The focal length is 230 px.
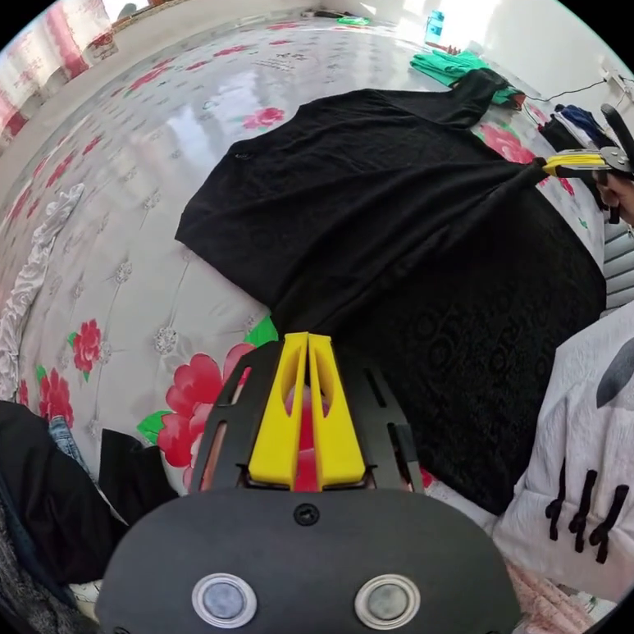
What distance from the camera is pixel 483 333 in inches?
8.49

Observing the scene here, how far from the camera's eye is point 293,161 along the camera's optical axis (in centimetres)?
27.4

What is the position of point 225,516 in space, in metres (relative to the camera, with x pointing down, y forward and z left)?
(0.047, 0.040, 0.022)

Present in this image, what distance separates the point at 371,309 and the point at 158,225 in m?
0.297

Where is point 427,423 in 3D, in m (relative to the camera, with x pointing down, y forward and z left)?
(0.102, 0.194, -0.108)

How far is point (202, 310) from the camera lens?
0.757 ft

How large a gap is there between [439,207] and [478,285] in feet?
0.357

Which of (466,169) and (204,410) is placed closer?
(204,410)

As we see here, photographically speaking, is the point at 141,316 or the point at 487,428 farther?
the point at 141,316

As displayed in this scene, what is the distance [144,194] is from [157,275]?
0.168 m

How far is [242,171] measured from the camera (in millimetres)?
272

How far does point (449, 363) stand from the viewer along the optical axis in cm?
20.7

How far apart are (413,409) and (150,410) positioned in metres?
0.283

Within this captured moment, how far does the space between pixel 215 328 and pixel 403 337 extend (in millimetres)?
190

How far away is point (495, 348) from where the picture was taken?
0.695 feet

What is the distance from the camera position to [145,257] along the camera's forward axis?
251mm

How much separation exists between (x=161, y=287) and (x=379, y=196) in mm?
281

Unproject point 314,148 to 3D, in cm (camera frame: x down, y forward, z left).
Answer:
(-23.9, 27.9, 0.3)

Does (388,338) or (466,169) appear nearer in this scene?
(388,338)

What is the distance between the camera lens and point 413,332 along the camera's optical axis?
21.3 cm

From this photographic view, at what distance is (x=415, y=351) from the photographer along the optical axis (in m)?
0.209
